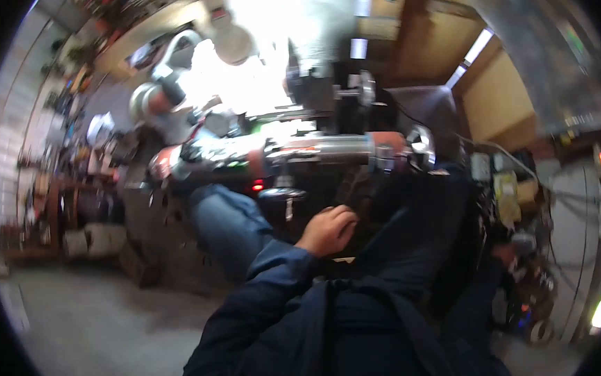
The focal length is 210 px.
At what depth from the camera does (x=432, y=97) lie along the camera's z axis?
976mm

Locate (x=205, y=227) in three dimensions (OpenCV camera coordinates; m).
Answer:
(-0.232, 0.096, 0.480)

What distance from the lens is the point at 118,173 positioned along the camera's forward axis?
141.3 centimetres

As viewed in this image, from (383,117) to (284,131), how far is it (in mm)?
495

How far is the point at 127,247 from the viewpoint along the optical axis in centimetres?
123.5

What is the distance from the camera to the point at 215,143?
0.511 metres

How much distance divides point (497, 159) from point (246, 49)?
80.3 centimetres

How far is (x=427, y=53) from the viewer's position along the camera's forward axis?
0.797 m

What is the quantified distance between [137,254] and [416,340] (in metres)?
1.735

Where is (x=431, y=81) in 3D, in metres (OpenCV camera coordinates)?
(0.766, -0.625, 0.966)

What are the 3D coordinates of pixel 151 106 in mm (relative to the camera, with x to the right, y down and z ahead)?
(-426, -229, 468)

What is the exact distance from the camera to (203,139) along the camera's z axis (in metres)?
0.509

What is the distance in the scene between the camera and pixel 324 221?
16.95 inches

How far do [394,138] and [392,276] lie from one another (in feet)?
1.004

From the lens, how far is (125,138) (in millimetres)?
531

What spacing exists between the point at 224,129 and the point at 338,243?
318mm

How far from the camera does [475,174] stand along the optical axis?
51.4 centimetres

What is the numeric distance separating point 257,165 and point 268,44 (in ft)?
1.282
